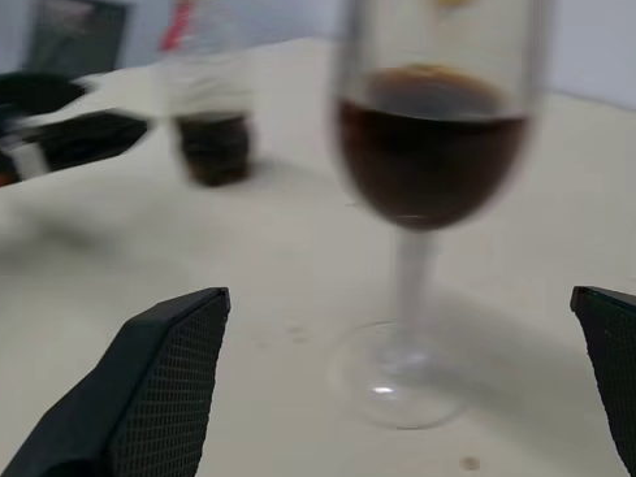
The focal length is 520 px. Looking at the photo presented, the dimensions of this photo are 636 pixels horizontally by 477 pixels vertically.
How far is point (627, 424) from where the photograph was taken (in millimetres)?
80

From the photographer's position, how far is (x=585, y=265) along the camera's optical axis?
31.1 cm

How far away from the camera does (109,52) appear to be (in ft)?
2.84

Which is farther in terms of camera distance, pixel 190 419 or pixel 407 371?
pixel 407 371

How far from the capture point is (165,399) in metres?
0.07

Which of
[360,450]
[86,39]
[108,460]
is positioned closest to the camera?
[108,460]

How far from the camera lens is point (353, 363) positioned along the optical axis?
24.3 centimetres

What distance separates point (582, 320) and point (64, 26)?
1.03m

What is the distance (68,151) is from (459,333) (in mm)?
255

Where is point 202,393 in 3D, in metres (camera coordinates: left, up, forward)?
(0.020, -0.026, 0.087)

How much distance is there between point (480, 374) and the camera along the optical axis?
0.24m

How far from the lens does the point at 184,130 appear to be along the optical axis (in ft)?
1.27

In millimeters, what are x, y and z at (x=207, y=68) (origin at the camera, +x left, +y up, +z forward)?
(77, 119, 367)

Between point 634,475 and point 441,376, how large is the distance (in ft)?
0.53

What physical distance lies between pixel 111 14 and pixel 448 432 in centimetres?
87.9

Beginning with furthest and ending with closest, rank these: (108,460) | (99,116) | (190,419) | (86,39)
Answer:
1. (86,39)
2. (99,116)
3. (190,419)
4. (108,460)

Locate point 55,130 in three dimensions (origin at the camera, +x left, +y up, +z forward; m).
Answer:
(0.156, 0.064, 0.315)

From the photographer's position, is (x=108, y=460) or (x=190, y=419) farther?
(x=190, y=419)

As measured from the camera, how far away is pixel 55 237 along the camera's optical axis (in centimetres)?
33.0

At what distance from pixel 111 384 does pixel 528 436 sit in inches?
7.67

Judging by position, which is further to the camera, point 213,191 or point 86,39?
point 86,39

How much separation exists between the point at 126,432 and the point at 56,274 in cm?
27.1

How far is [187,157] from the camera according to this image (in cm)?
39.6
